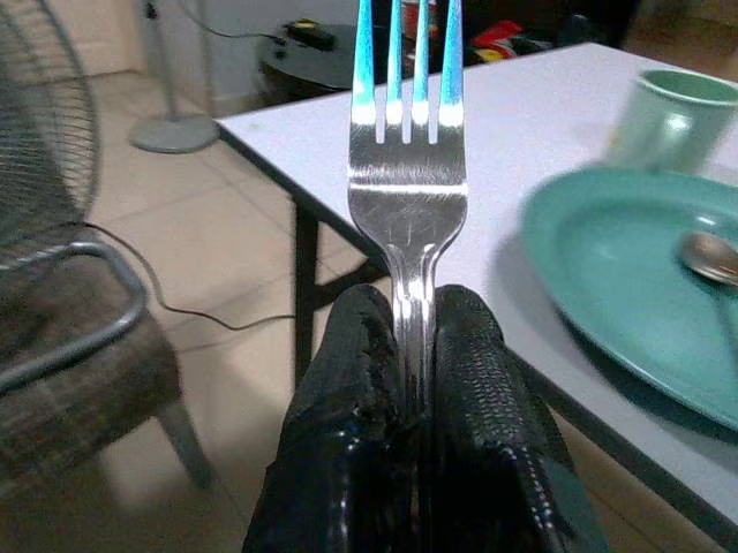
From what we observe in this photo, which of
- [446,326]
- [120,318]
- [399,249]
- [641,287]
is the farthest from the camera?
[120,318]

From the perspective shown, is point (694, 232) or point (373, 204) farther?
point (694, 232)

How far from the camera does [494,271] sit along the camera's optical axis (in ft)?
0.90

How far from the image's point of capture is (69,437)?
507 millimetres

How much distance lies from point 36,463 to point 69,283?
0.714 ft

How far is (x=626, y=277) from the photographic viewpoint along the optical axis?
0.894ft

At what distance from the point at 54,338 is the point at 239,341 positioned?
0.46 meters

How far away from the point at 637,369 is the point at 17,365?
55.8cm

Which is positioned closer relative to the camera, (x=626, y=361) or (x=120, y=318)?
(x=626, y=361)

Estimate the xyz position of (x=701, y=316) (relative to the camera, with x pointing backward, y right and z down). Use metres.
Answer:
(-0.252, 0.176, 0.023)

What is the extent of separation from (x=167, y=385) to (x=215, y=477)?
31.8 cm

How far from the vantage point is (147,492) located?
79.0 cm

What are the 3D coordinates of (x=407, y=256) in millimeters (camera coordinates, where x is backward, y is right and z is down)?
(-100, 8, -3)

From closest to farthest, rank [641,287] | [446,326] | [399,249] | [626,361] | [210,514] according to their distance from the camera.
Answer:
[446,326] < [399,249] < [626,361] < [641,287] < [210,514]

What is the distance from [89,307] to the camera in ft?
1.89

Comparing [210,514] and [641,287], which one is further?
[210,514]

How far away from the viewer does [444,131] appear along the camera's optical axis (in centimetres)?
11.3

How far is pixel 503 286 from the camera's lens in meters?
0.26

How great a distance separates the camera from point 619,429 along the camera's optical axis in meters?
0.20

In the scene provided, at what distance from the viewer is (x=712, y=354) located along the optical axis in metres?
0.23

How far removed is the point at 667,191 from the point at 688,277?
0.07 metres

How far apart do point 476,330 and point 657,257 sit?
0.874ft

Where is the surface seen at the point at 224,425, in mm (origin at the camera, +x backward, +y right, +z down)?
(-852, -267, 277)
